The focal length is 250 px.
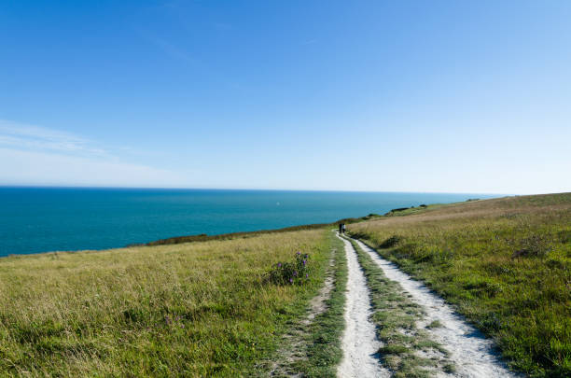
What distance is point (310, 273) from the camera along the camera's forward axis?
12.4 meters

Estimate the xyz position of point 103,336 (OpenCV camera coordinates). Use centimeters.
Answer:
(-495, 400, 668)

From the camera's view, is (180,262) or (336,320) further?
(180,262)

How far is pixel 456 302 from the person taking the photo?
8141 mm

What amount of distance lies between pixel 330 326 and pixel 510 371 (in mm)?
3777

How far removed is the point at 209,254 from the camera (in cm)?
2086

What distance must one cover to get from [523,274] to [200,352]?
11.5m

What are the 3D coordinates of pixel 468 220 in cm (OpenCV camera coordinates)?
(1849, 320, 2484)

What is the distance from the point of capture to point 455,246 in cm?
1507

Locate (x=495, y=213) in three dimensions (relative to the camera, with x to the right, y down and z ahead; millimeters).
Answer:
(24027, 2770, 28125)

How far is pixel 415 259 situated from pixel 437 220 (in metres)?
18.5

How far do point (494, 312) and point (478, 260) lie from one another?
5919 millimetres

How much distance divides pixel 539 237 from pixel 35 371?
811 inches

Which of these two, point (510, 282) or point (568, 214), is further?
point (568, 214)

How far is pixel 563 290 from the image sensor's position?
736 cm

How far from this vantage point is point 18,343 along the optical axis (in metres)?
6.95

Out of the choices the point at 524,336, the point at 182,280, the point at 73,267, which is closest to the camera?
the point at 524,336

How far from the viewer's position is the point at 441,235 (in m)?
18.7

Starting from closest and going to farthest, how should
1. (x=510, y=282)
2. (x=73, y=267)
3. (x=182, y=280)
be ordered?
(x=510, y=282)
(x=182, y=280)
(x=73, y=267)

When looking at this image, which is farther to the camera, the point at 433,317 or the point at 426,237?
the point at 426,237

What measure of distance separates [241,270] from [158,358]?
8182 mm

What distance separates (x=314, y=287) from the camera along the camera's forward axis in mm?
10672

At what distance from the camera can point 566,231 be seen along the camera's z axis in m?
13.9
